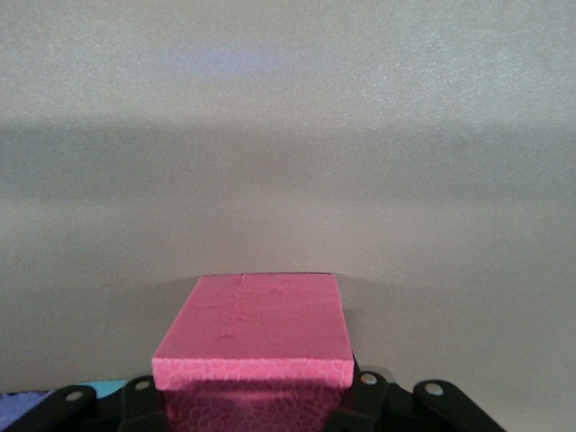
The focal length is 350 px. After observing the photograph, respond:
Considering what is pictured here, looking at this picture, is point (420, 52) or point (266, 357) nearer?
point (266, 357)

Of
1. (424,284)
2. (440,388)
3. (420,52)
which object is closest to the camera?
(440,388)

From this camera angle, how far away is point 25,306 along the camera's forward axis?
0.524 feet

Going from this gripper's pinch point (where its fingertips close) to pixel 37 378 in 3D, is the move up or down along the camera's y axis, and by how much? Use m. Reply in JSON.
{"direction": "down", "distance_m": 0.020}

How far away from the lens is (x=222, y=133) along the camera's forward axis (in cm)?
14.0

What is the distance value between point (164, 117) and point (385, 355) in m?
0.15

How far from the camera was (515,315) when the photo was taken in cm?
17.0

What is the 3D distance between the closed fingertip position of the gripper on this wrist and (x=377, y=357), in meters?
0.06

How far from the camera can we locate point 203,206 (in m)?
0.15

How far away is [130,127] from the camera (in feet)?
0.46

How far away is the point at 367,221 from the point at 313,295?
0.133 feet

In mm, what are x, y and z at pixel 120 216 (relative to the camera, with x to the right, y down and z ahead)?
(-73, 0, 149)

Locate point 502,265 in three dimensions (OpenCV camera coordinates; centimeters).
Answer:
(10.0, 2.2, 16.2)

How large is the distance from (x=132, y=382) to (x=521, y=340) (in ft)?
0.59

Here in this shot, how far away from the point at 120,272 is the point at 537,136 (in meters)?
0.19

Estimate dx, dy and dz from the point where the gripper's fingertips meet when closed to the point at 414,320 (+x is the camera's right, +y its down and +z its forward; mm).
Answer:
(71, -9, 5)

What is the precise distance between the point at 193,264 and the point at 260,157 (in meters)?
0.06

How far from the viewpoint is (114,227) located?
5.91 inches

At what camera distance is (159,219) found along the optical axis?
14.9cm

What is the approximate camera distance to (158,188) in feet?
0.48

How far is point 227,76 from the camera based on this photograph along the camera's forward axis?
0.14 meters

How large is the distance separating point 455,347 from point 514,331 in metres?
0.03

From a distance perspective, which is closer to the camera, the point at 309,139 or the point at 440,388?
the point at 440,388

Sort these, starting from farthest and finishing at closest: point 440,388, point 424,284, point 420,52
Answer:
1. point 424,284
2. point 420,52
3. point 440,388

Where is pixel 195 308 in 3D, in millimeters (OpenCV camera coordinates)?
(-35, 34, 129)

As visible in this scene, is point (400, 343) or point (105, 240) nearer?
point (105, 240)

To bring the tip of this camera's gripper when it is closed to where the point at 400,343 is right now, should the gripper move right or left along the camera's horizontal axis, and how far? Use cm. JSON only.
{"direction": "right", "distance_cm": 6.6}
